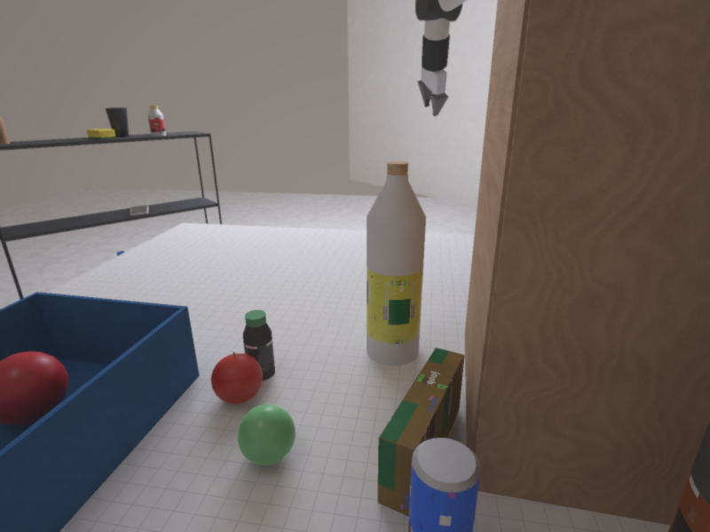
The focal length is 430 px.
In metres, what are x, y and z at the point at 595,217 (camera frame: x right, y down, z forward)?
(0.190, -0.038, 0.340)

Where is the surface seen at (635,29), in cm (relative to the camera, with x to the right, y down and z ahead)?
(19.0, -16.0, 29.1)

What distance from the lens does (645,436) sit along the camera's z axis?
0.399 metres

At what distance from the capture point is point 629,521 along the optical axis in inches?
17.01

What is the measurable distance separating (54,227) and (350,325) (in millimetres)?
1404

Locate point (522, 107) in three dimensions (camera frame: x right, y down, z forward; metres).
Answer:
(0.126, -0.119, 0.323)

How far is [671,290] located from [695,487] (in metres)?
0.144

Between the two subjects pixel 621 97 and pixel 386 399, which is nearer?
pixel 621 97

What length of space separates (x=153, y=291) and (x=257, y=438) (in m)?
0.605

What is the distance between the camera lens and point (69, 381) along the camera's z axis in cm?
64.7

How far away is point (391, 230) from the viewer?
1.977 feet

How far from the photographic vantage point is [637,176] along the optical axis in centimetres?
32.3

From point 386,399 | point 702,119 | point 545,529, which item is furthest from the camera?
point 386,399

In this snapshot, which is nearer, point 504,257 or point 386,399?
point 504,257

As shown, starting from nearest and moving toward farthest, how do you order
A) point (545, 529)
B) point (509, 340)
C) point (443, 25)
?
point (509, 340) → point (545, 529) → point (443, 25)

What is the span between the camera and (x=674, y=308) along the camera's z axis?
0.351 m

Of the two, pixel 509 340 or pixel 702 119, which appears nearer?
pixel 702 119

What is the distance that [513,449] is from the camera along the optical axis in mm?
437

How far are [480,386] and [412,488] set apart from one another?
0.419ft

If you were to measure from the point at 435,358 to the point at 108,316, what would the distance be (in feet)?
1.594

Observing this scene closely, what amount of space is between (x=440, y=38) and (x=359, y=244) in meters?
0.556

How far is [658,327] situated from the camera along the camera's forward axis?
36.0 cm

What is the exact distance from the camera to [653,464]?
407mm
